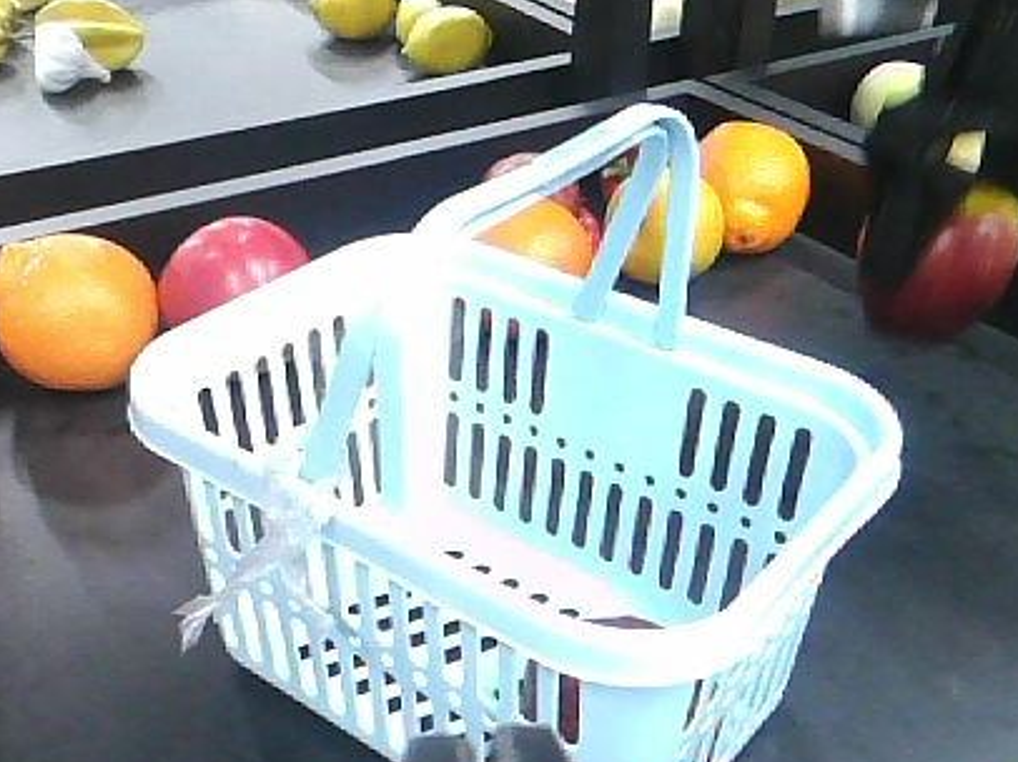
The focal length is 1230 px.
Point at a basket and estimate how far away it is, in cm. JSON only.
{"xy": [497, 492], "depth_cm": 64.6}
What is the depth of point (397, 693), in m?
0.527
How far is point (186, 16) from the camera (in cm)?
135.5
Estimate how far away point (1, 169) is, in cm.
85.8
